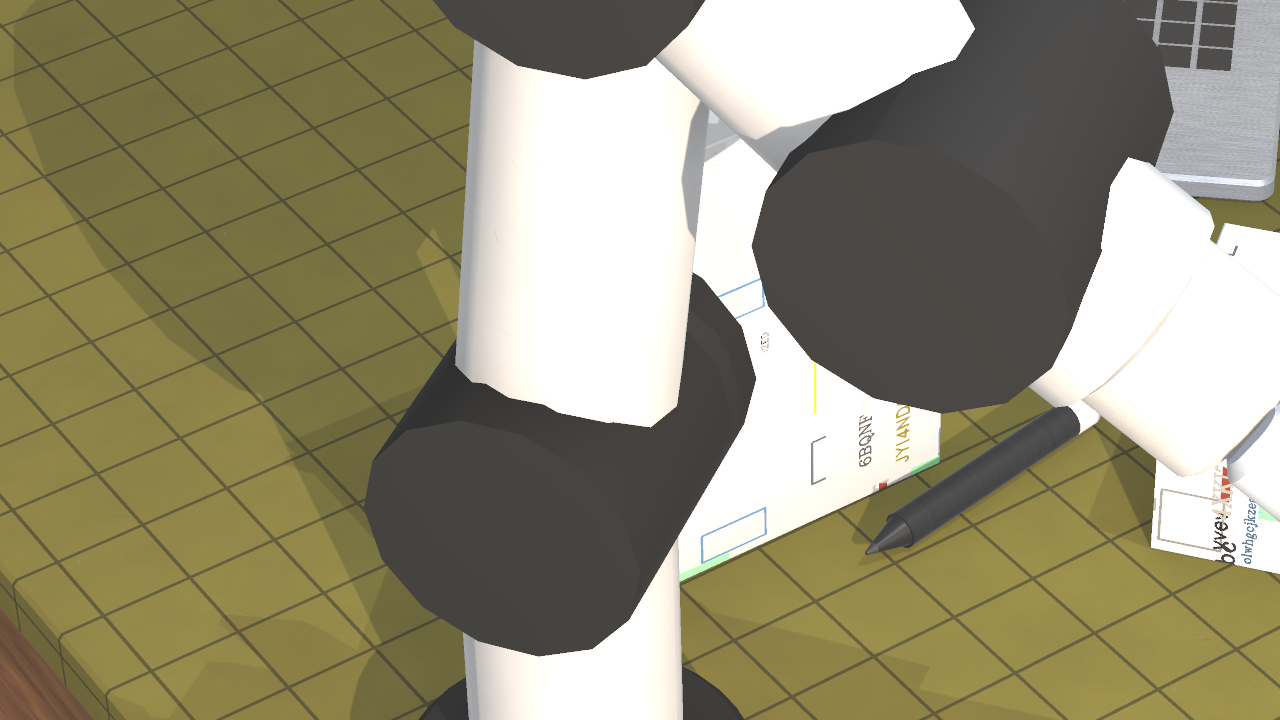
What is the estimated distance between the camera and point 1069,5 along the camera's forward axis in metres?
1.383

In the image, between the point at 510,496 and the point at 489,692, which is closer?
the point at 510,496

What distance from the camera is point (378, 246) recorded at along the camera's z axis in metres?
1.956

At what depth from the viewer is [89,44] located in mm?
2086

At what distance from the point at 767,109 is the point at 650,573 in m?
0.219

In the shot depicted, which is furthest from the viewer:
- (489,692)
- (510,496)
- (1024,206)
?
(489,692)

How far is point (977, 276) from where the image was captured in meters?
1.340

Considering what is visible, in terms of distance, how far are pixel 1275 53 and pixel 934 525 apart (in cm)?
37.2

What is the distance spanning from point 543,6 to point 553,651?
278 mm

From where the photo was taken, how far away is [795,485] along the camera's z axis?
178.3 centimetres

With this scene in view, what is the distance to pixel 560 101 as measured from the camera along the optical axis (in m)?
1.396

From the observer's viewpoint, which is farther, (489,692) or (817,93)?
(489,692)

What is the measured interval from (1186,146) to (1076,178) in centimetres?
64.7

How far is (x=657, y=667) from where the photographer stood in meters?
1.583

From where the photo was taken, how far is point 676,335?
4.882 ft

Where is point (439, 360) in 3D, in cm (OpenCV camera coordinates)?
(-8.8, 0.0, 189.1)

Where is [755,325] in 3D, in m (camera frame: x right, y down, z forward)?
(0.046, -0.014, 1.716)

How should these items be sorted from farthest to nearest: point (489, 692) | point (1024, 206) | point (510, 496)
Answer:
point (489, 692) → point (510, 496) → point (1024, 206)

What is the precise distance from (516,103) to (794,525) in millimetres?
432

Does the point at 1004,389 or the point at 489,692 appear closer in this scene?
the point at 1004,389

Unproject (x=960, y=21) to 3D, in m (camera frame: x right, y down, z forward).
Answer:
(0.101, -0.107, 1.364)

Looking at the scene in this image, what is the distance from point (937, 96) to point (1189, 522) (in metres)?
0.473

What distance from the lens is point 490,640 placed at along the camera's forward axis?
1.538 meters
